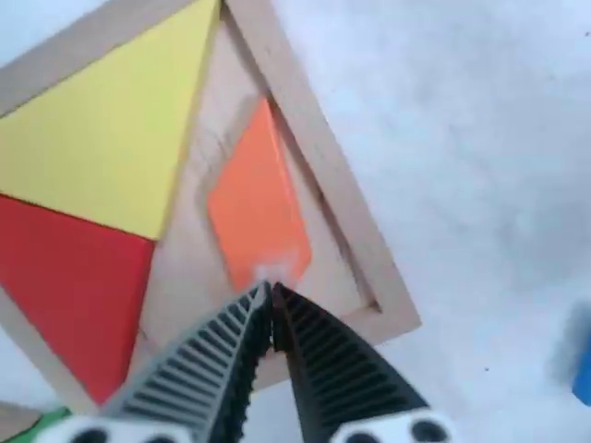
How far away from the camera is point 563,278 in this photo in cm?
13.1

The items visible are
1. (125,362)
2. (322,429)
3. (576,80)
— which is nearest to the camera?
(322,429)

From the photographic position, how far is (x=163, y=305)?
139 millimetres

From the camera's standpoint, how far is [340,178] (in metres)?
0.122

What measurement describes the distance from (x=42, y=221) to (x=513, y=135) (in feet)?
0.455

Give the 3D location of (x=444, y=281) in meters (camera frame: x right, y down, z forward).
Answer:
(0.048, 0.019, 0.133)

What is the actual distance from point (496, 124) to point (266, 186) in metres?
0.067

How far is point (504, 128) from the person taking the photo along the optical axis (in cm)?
11.7

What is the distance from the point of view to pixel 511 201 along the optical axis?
124 mm

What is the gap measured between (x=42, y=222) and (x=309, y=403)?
3.75 inches

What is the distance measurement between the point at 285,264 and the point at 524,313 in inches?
3.12

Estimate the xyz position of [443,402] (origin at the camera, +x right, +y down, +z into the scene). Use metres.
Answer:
(0.053, 0.064, 0.149)

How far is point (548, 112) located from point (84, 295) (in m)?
0.146

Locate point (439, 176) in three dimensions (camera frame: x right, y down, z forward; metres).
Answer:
(0.042, -0.013, 0.122)

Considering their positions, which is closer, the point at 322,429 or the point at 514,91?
the point at 322,429

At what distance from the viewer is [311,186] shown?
0.125 m

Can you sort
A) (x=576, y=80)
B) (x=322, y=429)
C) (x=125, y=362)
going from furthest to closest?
1. (x=125, y=362)
2. (x=576, y=80)
3. (x=322, y=429)

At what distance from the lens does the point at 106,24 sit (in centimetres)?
11.1

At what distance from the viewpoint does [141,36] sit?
0.111m

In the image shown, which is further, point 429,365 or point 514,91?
point 429,365

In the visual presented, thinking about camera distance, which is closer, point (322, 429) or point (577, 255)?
point (322, 429)

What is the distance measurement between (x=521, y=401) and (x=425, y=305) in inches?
2.08

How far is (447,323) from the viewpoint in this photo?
0.138 m
